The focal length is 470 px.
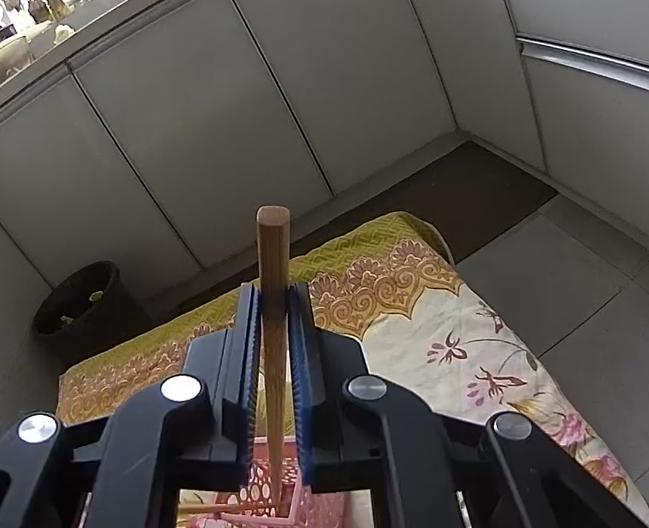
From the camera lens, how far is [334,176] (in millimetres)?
1203

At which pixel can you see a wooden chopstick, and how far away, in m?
(273, 290), 0.117 m

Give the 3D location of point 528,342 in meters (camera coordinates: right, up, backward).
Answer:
(0.368, -0.151, -0.780)

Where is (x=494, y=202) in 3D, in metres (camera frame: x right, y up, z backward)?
(0.418, 0.138, -1.083)

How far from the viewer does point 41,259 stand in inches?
42.20

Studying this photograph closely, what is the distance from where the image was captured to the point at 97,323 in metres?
0.89

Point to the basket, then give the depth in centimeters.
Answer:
[307,512], 32.0 centimeters

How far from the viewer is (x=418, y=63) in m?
1.10

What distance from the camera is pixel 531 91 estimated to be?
80.5 centimetres

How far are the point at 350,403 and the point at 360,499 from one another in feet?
1.20

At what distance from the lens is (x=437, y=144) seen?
1253 mm

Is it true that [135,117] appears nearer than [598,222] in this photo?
No

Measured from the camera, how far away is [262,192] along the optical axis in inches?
45.73

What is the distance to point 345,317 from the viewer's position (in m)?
0.57

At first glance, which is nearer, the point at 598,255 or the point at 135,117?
the point at 598,255

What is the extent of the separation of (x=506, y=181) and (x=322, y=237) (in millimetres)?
507

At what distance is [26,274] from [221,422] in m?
1.21

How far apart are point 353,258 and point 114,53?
71.2 cm

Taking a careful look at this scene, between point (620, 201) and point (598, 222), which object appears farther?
point (598, 222)
